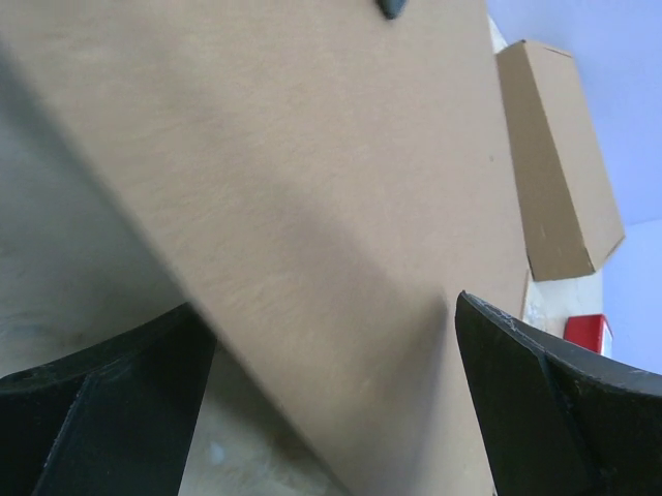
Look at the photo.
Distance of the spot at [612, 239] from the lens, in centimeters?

50.5cm

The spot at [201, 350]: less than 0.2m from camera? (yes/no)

yes

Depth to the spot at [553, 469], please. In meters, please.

0.081m

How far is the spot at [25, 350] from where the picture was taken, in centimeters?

14.9cm

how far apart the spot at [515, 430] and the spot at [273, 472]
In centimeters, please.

15.0cm

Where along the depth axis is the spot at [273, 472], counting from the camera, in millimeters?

207mm

